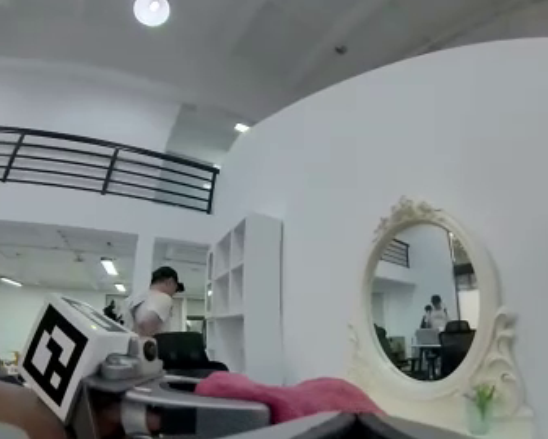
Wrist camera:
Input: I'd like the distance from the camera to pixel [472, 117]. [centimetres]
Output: 73.5
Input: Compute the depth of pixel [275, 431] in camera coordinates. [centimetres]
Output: 7.2
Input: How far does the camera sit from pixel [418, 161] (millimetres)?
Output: 901
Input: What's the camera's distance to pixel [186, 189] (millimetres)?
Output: 4084
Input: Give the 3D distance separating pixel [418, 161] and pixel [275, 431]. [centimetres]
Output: 106.1
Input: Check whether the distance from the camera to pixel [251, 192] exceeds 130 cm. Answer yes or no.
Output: Yes
